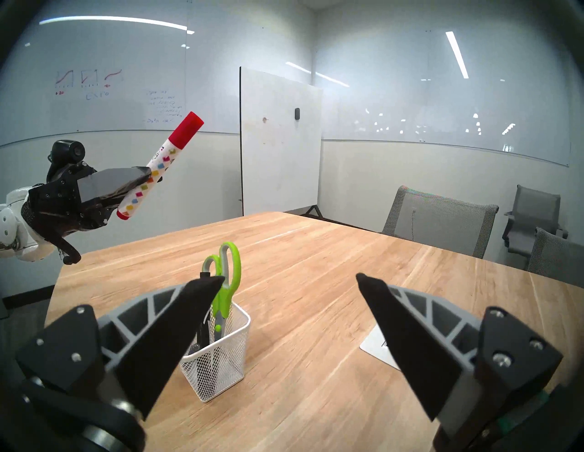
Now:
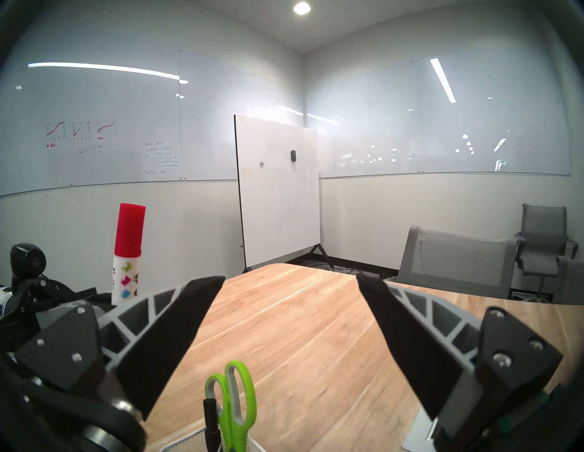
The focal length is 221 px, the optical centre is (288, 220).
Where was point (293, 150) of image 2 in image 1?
[297, 108]
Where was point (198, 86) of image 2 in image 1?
[205, 36]
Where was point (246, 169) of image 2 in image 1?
[248, 123]
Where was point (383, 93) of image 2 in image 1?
[393, 59]
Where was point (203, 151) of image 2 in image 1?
[206, 102]
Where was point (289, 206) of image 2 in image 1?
[289, 165]
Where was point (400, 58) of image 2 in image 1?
[414, 27]
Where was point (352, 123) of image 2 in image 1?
[360, 85]
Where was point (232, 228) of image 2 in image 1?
[232, 182]
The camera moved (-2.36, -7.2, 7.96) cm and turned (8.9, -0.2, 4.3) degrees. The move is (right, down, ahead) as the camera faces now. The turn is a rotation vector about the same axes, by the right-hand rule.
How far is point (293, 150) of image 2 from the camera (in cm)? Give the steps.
Match in image 1: (297, 108)
Lens distortion: small
With the camera's turn undone = (297, 108) rotated by (-8.9, 0.2, -4.3) degrees = (291, 148)
Disparity in x = 291 - 293 = -2 px, too small to triangulate
Depth by eye ≈ 250.8 cm
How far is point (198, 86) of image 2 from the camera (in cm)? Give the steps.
Match in image 1: (205, 36)
Lens distortion: too large to triangulate
Depth by eye ≈ 195.3 cm
